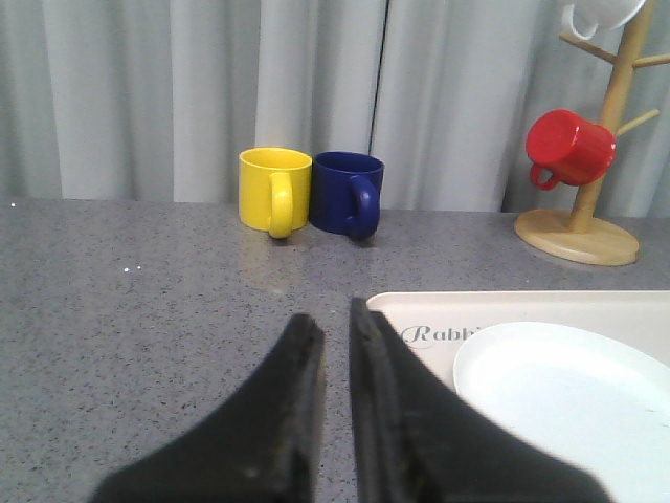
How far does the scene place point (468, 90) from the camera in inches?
26.21

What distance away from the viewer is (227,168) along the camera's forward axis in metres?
0.679

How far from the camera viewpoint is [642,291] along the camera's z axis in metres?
0.526

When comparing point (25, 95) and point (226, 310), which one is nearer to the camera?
point (226, 310)

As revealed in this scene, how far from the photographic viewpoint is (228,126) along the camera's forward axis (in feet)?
2.165

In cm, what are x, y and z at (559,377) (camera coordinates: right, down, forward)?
(17.5, 11.7, 40.6)

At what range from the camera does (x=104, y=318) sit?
42.7 cm

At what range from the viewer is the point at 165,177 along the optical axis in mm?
680

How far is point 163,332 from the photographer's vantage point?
416 mm

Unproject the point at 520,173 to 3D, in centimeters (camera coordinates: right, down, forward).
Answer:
(26.4, -7.8, 73.7)

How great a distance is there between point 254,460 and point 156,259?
0.496 meters

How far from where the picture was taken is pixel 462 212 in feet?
2.403

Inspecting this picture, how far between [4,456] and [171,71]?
1.499ft

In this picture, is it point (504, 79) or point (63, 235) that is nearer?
point (63, 235)

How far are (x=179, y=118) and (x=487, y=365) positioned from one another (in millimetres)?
450

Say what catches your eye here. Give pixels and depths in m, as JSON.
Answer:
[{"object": "blue mug", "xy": [348, 193], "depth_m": 0.595}, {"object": "yellow mug", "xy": [273, 189], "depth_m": 0.566}, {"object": "plain grey curtain", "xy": [314, 84], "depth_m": 0.662}]

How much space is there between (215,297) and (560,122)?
414 millimetres

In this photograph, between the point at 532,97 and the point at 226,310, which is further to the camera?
the point at 532,97
